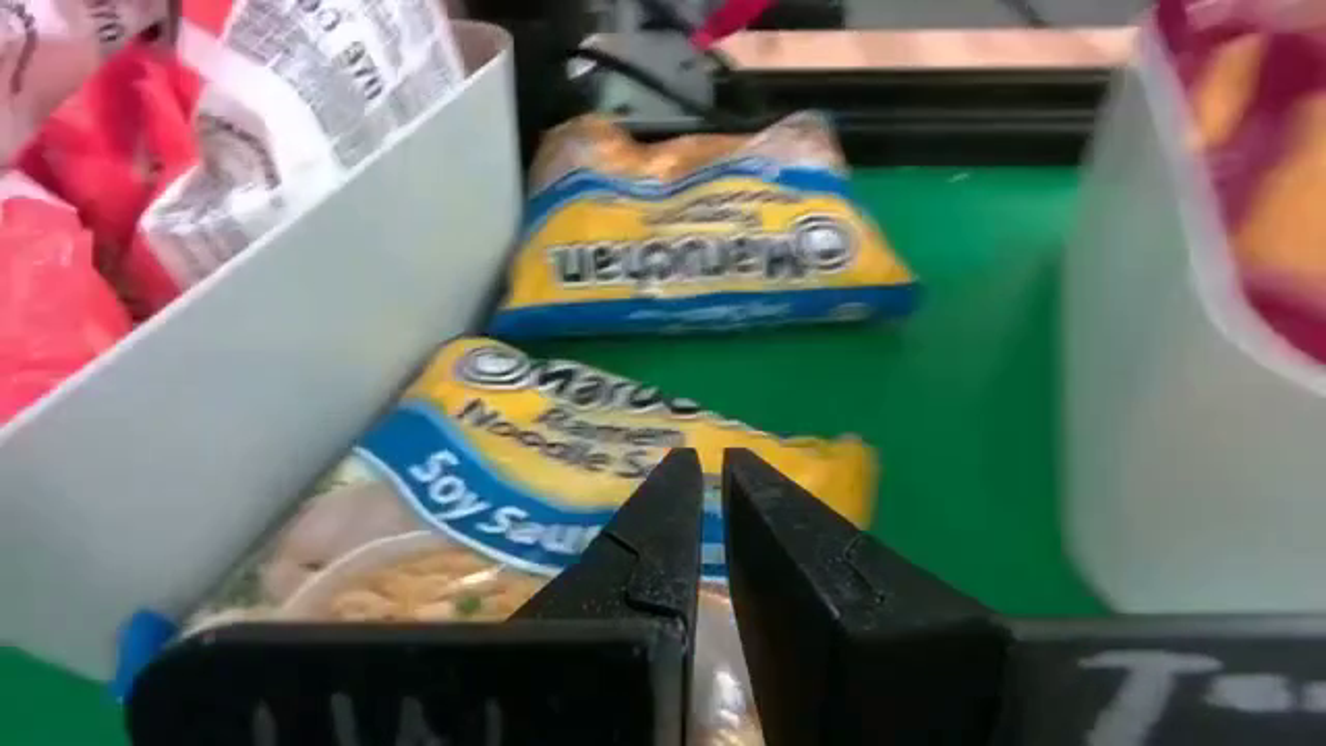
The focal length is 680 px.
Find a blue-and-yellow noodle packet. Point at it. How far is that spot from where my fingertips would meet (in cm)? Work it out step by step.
Where the fingertips would meet: pixel (725, 488), depth ~ 10.9 cm
Blue-and-yellow noodle packet: pixel (701, 231), depth ~ 21.9 cm
Forward = object depth - fingertip depth = 21.9 - 10.9 = 11.0 cm
Right of the fingertips ~ 0.3 cm
Down from the fingertips ~ -6.4 cm
Distance = sqrt(forward**2 + right**2 + down**2) = sqrt(11.0**2 + 0.3**2 + (-6.4)**2) = 12.7 cm
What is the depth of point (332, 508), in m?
0.15
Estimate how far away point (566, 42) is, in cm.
29.7
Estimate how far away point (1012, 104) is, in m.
0.32
